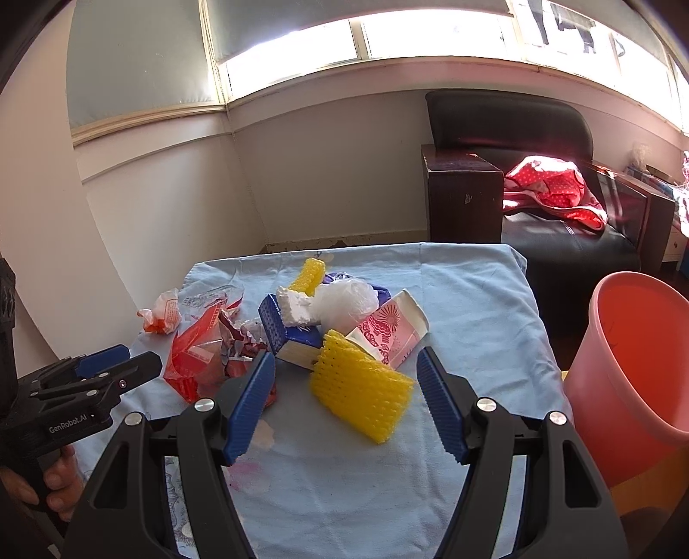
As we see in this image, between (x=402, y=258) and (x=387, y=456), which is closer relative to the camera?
(x=387, y=456)

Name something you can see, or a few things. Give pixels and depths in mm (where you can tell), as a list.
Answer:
- pink bin (632, 370)
- dark armchair (516, 142): 795 mm
- pink paper cup (391, 331): 221 mm
- blue box (284, 336): 199 mm
- white foam ball (345, 301): 222 mm
- yellow foam net (361, 396)

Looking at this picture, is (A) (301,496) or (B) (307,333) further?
(B) (307,333)

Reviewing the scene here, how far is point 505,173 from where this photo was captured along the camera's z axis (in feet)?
2.636

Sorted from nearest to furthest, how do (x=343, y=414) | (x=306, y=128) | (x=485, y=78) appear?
(x=343, y=414) < (x=485, y=78) < (x=306, y=128)

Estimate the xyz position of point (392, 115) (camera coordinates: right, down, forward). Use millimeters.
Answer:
(210, -764, 1023)

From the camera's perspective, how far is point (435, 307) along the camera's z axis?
27.1 centimetres

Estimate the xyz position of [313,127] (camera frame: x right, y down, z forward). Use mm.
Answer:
(-155, -746, 1115)

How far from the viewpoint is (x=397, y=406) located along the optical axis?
157mm

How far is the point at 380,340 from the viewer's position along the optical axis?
0.211m

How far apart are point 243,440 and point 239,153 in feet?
4.911

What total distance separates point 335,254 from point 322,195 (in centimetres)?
104.7

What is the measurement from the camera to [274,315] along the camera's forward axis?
227 mm

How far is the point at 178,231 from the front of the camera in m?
0.916

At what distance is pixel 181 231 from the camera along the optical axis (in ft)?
3.056

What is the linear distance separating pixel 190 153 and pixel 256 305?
1029mm

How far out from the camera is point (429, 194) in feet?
1.817

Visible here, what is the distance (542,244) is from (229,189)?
1353 mm
